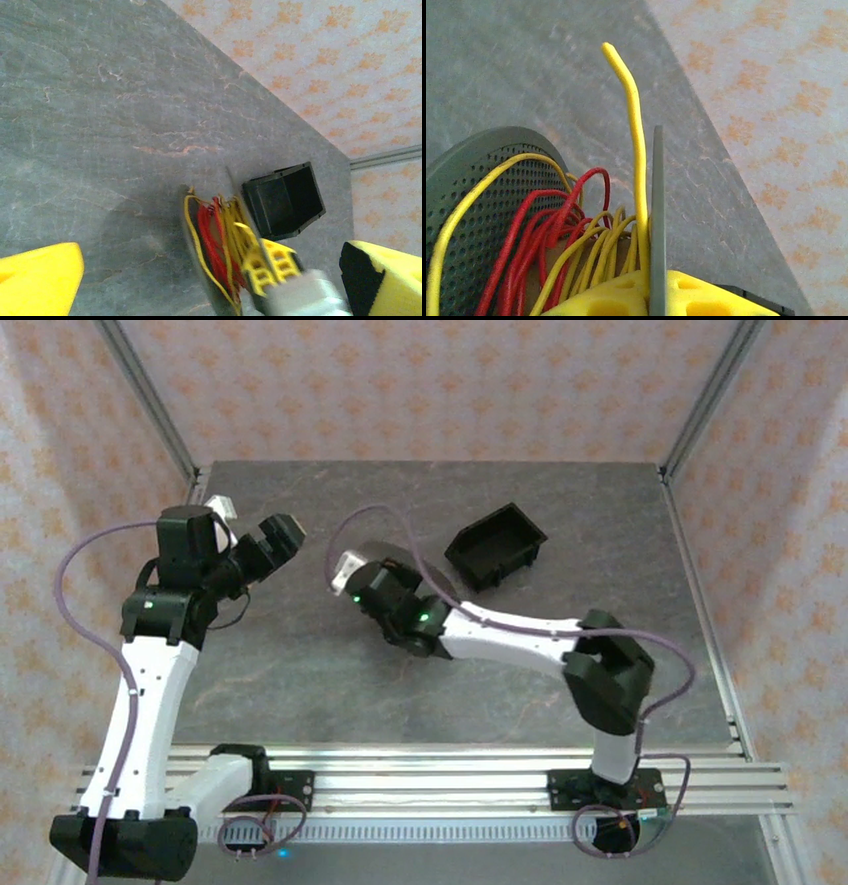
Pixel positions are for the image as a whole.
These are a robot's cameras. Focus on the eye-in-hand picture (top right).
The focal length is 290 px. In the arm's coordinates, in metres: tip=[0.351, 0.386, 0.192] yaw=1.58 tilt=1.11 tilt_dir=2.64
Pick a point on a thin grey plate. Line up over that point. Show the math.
Thin grey plate: pixel (658, 185)
Spot straight below the gripper: (484, 298)
Error right in the picture ≈ -0.021 m (measured parallel to the ground, though from here the point appears right of the landing spot)
Error up in the picture ≈ 0.022 m
Picture right, in the arm's axes = (cos(yaw), sin(yaw)) = (cos(1.58), sin(1.58)) = (-0.009, 1.000)
Picture up, in the arm's axes = (-sin(yaw), cos(yaw)) = (-1.000, -0.009)
Move = error right · picture right + error up · picture up = -0.021 · (-0.009, 1.000) + 0.022 · (-1.000, -0.009) = (-0.022, -0.021) m
New position = tip + move = (0.351, 0.386) + (-0.022, -0.021) = (0.329, 0.365) m
Distance to move = √((-0.022)² + (-0.021)²) = 0.030 m
Already lined up (within 0.02 m)? 0.030 ≥ 0.02, so no
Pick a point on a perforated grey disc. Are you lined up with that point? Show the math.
Perforated grey disc: pixel (491, 206)
Spot straight below the gripper: (484, 298)
Error right in the picture ≈ -0.040 m (measured parallel to the ground, though from here the point appears right of the landing spot)
Error up in the picture ≈ 0.030 m
Picture right, in the arm's axes = (cos(yaw), sin(yaw)) = (cos(1.58), sin(1.58)) = (-0.009, 1.000)
Picture up, in the arm's axes = (-sin(yaw), cos(yaw)) = (-1.000, -0.009)
Move = error right · picture right + error up · picture up = -0.040 · (-0.009, 1.000) + 0.030 · (-1.000, -0.009) = (-0.030, -0.040) m
New position = tip + move = (0.351, 0.386) + (-0.030, -0.040) = (0.321, 0.346) m
Distance to move = √((-0.030)² + (-0.040)²) = 0.050 m
Lined up (within 0.02 m)? 0.050 ≥ 0.02, so no
